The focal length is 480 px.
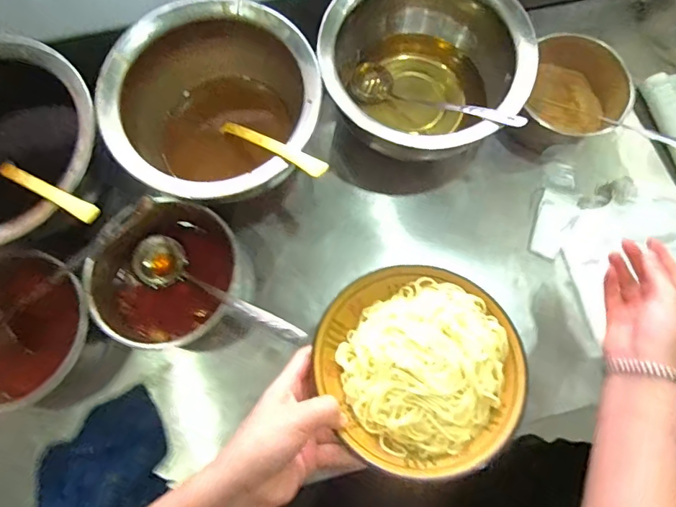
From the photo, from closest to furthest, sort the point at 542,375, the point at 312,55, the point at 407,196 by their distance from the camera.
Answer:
the point at 312,55 < the point at 542,375 < the point at 407,196

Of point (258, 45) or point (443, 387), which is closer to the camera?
point (443, 387)

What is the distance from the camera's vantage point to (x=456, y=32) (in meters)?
0.564

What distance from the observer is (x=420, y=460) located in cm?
39.2

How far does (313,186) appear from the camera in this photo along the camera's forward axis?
670 mm

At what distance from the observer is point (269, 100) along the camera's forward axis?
27.98 inches

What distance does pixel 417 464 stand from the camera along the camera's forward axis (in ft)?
1.264

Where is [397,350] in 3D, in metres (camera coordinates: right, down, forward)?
(0.049, 0.078, 0.410)

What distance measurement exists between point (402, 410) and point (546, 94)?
1.712 ft

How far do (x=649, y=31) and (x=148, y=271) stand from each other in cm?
81.2

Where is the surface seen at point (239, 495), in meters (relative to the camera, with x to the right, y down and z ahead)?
(-0.069, 0.166, 0.355)

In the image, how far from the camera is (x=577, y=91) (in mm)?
654

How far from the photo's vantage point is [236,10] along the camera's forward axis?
564mm

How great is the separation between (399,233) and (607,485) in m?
0.376

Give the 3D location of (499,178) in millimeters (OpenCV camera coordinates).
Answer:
(229, -109, 682)

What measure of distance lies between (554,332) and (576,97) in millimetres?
318

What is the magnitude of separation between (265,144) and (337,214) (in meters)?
0.172

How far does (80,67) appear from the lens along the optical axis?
54.9cm

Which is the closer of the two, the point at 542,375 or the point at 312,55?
the point at 312,55

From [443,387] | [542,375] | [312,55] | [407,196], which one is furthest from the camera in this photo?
[407,196]

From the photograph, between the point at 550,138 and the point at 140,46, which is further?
the point at 550,138

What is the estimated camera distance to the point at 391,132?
0.578m

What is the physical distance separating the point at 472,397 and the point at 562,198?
1.217ft
